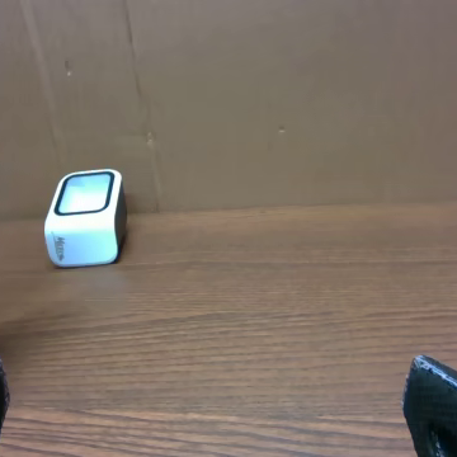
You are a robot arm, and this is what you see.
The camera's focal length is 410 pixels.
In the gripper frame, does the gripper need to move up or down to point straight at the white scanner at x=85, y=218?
down
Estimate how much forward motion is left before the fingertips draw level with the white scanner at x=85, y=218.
39.4 centimetres
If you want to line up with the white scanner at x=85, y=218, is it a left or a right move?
left
